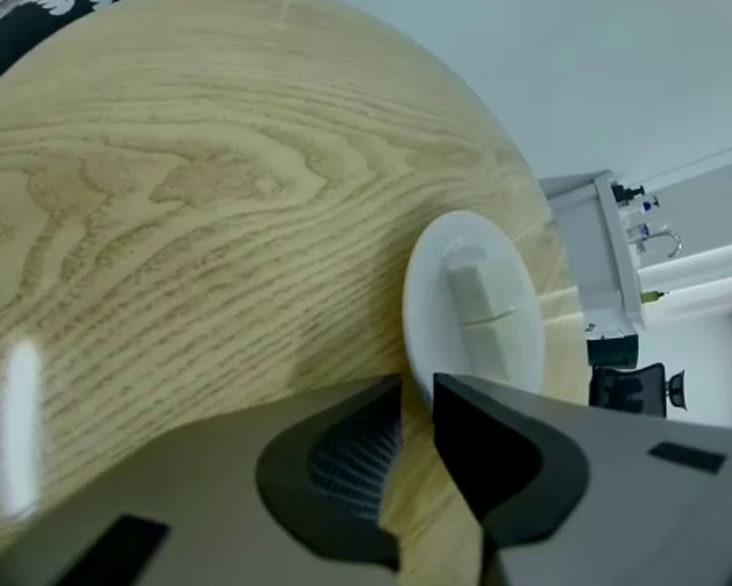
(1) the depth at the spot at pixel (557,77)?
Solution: Maybe 13.3 inches.
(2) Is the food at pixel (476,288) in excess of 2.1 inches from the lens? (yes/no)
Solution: yes
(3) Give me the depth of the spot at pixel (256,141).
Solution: Its depth is about 3.7 inches.
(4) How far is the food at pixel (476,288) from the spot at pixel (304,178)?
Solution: Estimated: 4.2 inches.
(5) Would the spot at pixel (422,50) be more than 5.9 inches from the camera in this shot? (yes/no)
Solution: yes
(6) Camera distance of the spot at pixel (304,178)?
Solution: It's 4.1 inches away.
